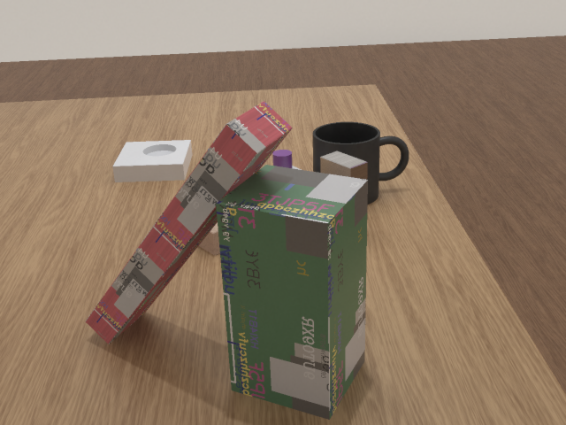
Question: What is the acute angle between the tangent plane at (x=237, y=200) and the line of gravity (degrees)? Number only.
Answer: 90

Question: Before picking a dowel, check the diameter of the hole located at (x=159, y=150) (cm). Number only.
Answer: 4

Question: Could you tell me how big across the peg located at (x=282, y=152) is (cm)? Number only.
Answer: 2

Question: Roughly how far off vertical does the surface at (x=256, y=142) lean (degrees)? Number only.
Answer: 52

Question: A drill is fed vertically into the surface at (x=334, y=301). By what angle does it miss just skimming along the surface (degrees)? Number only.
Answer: 0

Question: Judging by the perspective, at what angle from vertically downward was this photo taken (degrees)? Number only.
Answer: 64

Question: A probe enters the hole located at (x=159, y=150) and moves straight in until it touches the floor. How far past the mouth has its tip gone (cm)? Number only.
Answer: 1

